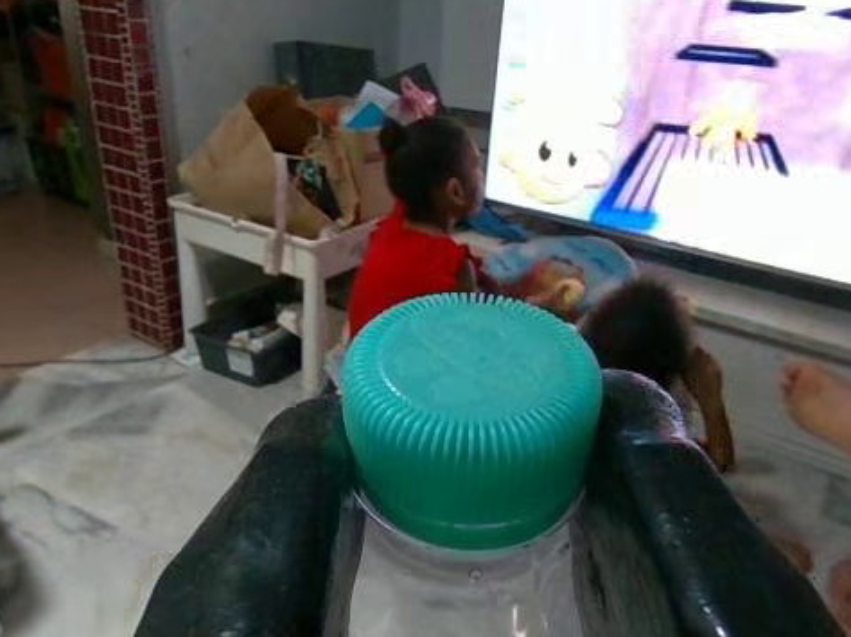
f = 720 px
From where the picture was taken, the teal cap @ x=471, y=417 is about 7 centimetres away.
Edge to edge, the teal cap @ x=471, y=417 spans 3 centimetres.
